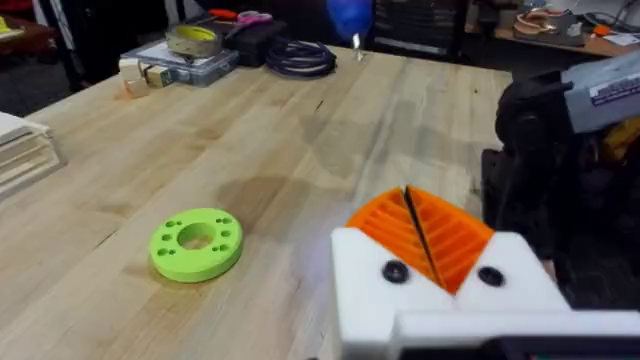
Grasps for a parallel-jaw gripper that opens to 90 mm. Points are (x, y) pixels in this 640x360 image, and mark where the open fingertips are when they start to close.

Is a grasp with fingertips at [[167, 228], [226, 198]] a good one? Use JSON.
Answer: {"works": false, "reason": "finger_hits_object"}

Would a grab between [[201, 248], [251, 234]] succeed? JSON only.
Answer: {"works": true}

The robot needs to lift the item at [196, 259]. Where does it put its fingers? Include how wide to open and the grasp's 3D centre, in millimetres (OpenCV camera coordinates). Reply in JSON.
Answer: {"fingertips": [[173, 298], [198, 246]], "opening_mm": 62, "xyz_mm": [-124, 83, 348]}

